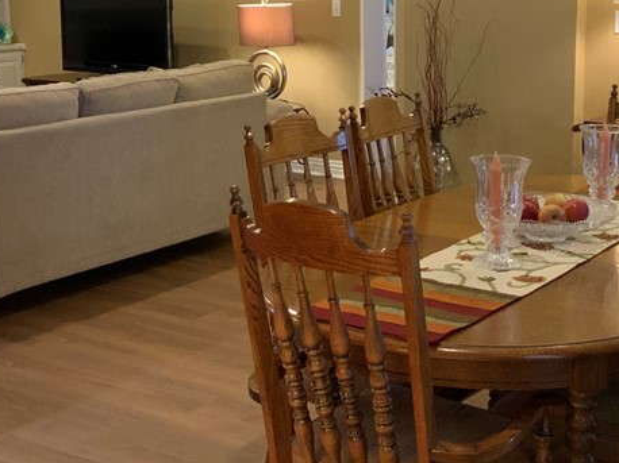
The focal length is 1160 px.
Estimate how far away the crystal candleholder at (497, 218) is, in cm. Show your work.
Opposite edges: (498, 154), (508, 270)
Actual size: about 27.0 cm
Size in the image = sqrt((508 - 498)^2 + (270 - 154)^2) = 116 px
Depth = focal length * actual size / size in the image = 1160 * 27.0 / 116 = 270.0 cm
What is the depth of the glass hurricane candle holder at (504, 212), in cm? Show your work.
Opposite edges: (501, 154), (501, 270)
Actual size: about 27.1 cm
Size in the image = 270 - 154 = 116 px
Depth = focal length * actual size / size in the image = 1160 * 27.1 / 116 = 271.0 cm
